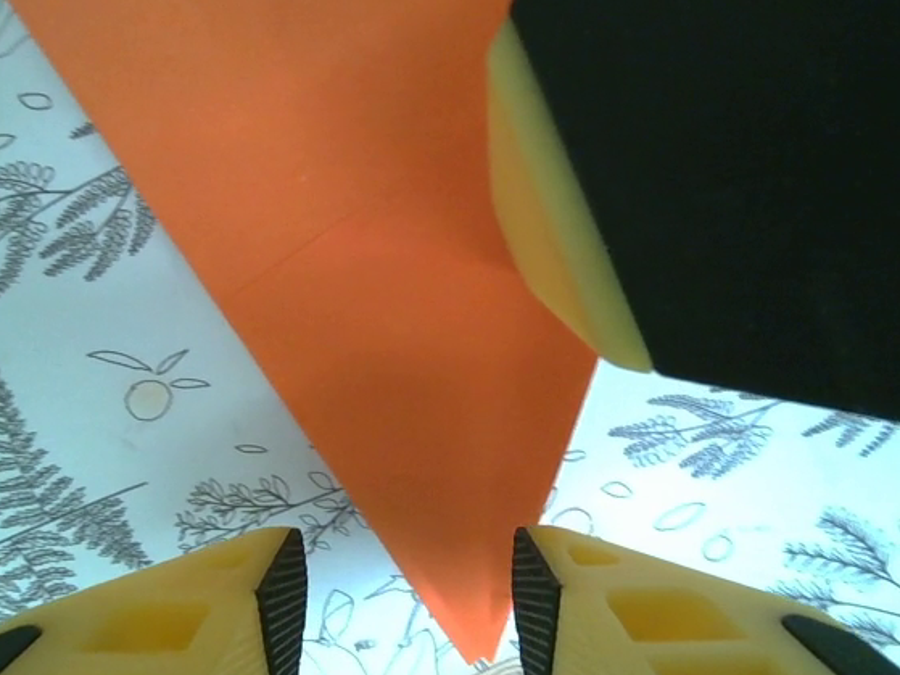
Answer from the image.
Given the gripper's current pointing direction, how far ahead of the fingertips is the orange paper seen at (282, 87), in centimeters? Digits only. 5.4
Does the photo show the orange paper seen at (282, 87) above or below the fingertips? above
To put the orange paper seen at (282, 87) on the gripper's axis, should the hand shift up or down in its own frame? up
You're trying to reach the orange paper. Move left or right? left
